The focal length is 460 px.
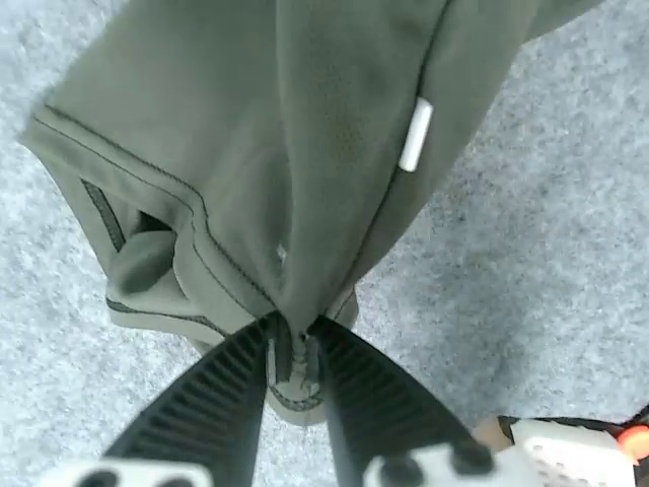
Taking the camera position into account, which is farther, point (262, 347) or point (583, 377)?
point (583, 377)

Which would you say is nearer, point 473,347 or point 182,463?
point 182,463

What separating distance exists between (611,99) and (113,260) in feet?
0.655

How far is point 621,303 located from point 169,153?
205 mm

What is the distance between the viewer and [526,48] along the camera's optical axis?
6.56 inches

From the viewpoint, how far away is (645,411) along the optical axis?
0.741 ft

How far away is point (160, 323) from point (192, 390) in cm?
9.5

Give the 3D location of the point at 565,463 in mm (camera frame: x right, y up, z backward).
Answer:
(116, -104, -213)

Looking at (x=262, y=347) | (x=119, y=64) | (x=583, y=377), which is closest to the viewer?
(x=262, y=347)

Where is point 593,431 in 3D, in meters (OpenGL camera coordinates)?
(0.137, -0.095, -0.227)

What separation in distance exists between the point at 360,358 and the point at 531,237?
124mm

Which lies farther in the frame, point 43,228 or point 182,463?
point 43,228

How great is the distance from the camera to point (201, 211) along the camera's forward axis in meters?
0.170

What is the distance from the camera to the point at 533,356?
218 mm

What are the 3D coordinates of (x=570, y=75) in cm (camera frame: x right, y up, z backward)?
(9.3, 5.9, -16.9)

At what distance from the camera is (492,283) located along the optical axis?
205 millimetres

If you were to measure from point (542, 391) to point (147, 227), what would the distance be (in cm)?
19.5

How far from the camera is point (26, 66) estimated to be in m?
0.180

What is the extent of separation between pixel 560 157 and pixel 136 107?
0.537ft

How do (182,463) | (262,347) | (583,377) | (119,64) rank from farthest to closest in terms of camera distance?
(583,377), (119,64), (262,347), (182,463)

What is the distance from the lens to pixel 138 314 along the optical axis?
0.183 meters

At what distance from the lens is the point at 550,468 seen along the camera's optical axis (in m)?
0.213

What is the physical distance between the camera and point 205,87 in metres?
0.163
